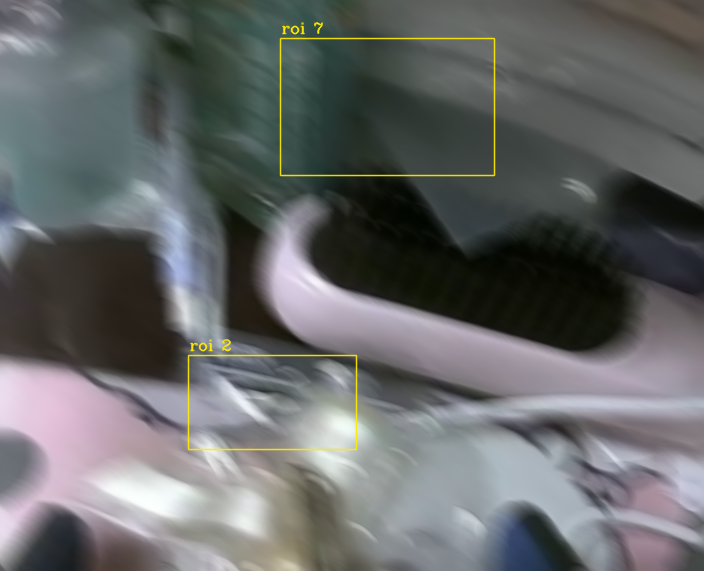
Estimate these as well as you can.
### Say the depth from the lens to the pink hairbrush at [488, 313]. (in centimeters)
13.7 centimetres

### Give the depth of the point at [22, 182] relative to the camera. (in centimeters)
16.2 centimetres

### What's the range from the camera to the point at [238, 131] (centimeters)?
17.3 centimetres

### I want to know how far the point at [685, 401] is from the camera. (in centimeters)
13.2 centimetres

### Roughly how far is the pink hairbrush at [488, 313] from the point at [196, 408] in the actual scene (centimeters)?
7.5 centimetres

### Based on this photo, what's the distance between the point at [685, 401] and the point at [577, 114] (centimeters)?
7.6 centimetres

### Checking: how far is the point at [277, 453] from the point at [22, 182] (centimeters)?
11.5 centimetres

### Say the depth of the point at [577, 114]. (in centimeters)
13.8 centimetres

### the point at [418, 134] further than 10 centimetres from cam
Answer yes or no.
yes

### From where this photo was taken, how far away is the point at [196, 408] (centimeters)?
14.1 centimetres

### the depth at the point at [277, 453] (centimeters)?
13.5 centimetres

